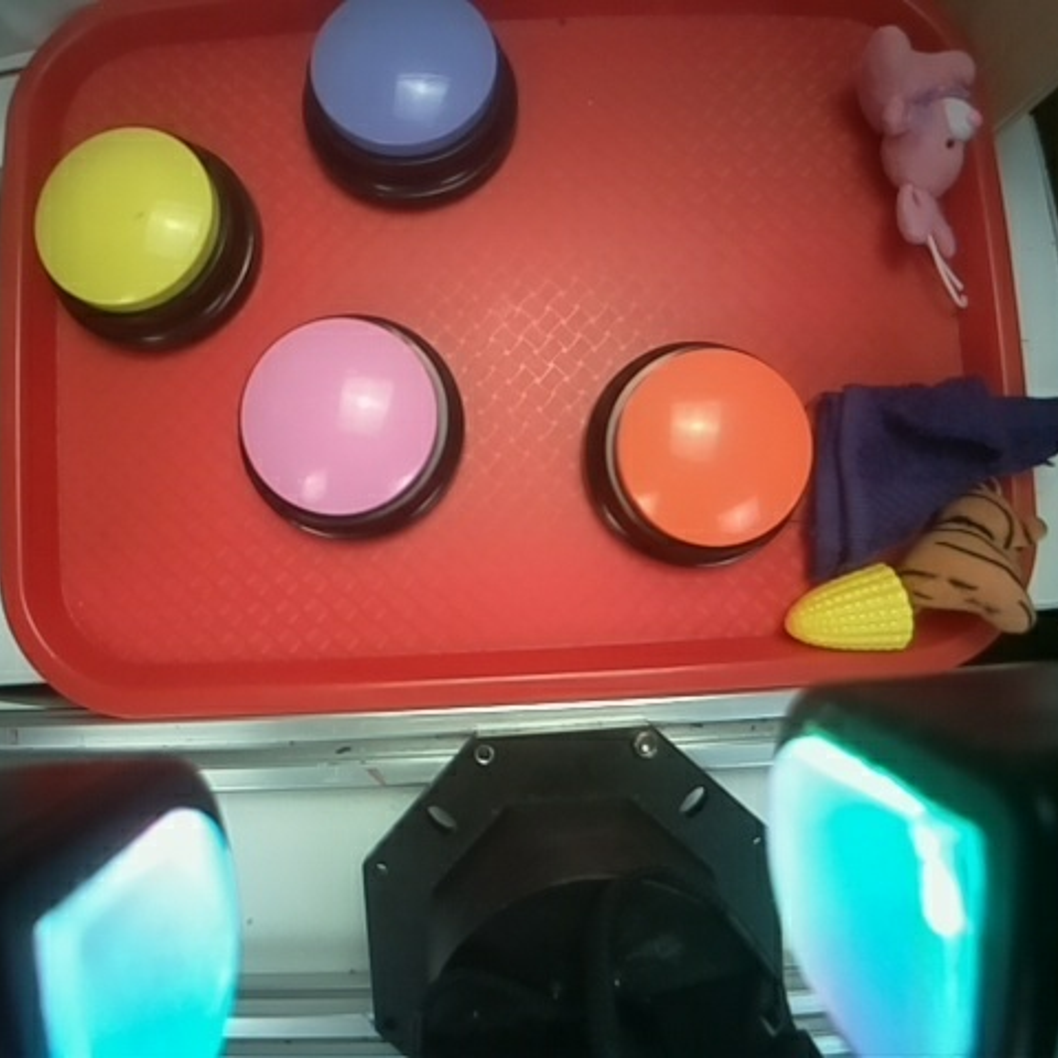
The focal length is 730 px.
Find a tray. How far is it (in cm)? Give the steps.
Pixel: (721, 640)
Opposite edges: (1, 359), (1019, 359)
Apparent span = 1019 − 1 = 1018 px
Physical span ≈ 41.5 cm
Distance from the camera = focal length × physical span ÷ apparent span = 730 × 41.5 ÷ 1018 = 29.8 cm
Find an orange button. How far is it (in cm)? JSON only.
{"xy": [715, 448], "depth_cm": 26.1}
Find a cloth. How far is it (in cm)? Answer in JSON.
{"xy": [909, 463], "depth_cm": 27.5}
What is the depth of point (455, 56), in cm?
26.8
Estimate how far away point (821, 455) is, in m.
0.287
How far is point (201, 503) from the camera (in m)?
0.293
